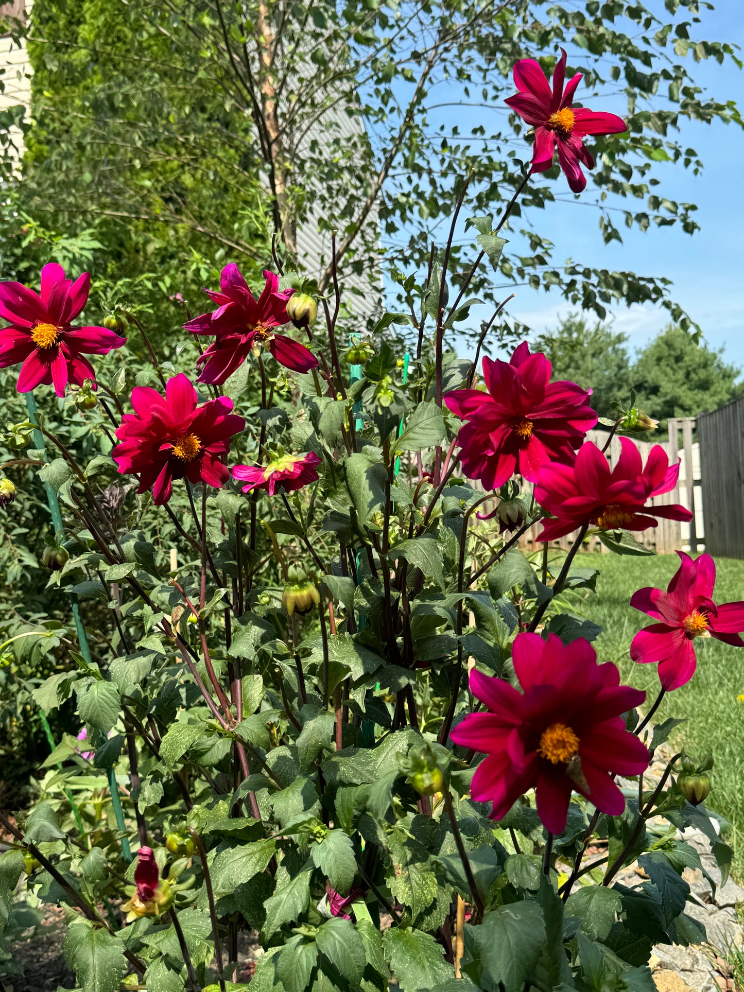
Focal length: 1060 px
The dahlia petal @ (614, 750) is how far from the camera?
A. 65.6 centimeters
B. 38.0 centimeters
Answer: A
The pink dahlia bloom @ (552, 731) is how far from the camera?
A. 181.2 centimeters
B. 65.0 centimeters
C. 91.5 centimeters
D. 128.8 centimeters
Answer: B
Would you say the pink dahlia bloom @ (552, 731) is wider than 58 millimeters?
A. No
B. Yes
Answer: B
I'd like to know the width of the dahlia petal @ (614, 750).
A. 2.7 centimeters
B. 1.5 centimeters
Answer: A
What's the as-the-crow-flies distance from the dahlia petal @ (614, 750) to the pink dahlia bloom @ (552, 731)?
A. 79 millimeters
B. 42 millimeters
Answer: B
